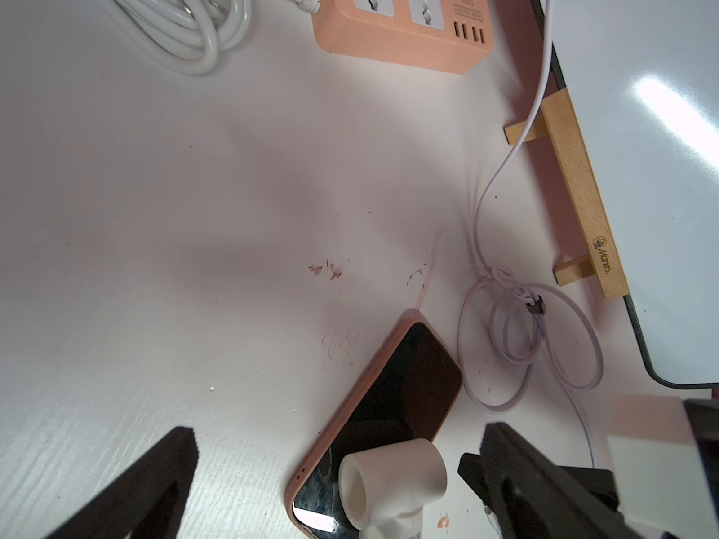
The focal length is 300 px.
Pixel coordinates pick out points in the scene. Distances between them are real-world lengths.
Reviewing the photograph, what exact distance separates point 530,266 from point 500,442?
287 mm

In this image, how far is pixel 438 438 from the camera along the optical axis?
256mm

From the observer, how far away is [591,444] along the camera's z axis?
1.245 feet

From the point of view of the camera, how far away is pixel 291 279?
0.196 meters

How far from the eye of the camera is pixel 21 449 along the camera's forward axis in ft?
0.412

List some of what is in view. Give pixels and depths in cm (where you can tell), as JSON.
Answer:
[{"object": "charging cable", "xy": [528, 335]}, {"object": "phone", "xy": [402, 387], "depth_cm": 22.7}]

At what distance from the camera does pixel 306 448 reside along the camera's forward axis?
196mm

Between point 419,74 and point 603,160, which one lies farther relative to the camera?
point 603,160

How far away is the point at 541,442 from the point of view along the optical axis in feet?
1.084

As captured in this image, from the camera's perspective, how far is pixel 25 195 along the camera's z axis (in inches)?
5.13

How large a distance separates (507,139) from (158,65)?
314mm

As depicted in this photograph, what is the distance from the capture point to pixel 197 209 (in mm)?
169

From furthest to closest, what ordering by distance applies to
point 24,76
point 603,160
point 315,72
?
point 603,160 > point 315,72 > point 24,76

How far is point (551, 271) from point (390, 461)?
28.0 centimetres

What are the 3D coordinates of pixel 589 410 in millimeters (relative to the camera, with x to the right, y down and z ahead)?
(275, 159, 384)

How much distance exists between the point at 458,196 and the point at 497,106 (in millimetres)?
114

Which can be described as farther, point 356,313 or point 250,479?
point 356,313

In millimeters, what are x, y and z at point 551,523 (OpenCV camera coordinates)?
(43, 53, 71)
